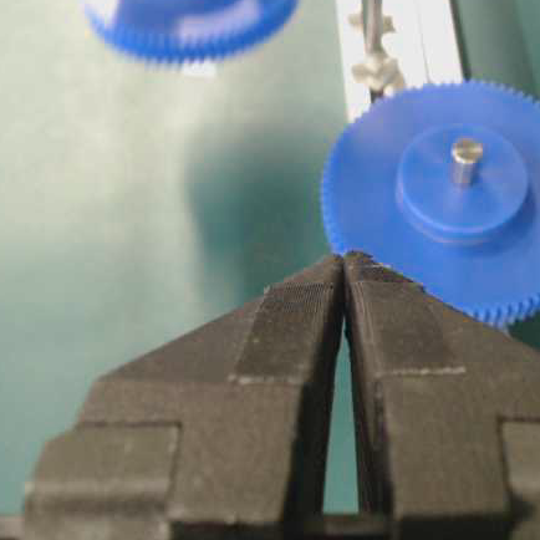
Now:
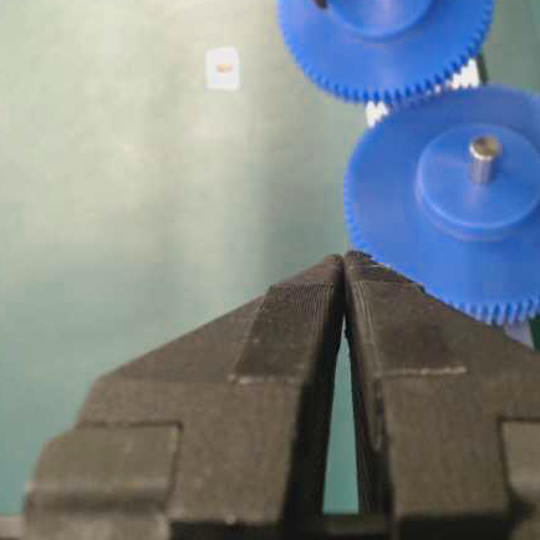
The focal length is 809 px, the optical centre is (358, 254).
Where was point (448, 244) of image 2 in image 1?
[428, 247]
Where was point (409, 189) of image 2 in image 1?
[390, 190]
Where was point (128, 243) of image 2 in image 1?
[100, 236]
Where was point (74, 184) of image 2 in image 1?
[43, 173]
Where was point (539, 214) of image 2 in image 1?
[520, 218]
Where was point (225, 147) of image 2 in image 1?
[201, 137]
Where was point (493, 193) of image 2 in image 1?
[474, 197]
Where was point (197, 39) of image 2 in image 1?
hidden
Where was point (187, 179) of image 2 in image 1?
[161, 170]
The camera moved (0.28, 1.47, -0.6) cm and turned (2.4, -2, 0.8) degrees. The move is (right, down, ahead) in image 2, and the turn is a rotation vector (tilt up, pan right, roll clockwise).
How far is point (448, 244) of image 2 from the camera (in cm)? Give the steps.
Match in image 1: (428, 247)
Lens distortion: small
With the camera's turn undone = (428, 247) rotated by (-2.4, 2, -0.8) degrees = (457, 280)
Shift in y = 280 - 244 = 36 px
Pixels from centre = 280 - 254 = 26 px
Depth = (focal length · move down - pixels from centre · move ahead) / shift = (809 · 1.47 - 26 · (-0.6)) / 36 = (1189.23 - (-15.6)) / 36 = 1204.83 / 36 = 33.5 cm
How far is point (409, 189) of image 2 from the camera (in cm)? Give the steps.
Match in image 1: (390, 190)
Lens distortion: small
With the camera's turn undone = (390, 190) rotated by (-2.4, 2, -0.8) degrees = (418, 223)
Shift in y = 223 - 189 = 34 px
Pixels from centre = 223 - 254 = -31 px
Depth = (focal length · move down - pixels from centre · move ahead) / shift = (809 · 1.47 - (-31) · (-0.6)) / 34 = (1189.23 - 18.6) / 34 = 1170.63 / 34 = 34.4 cm
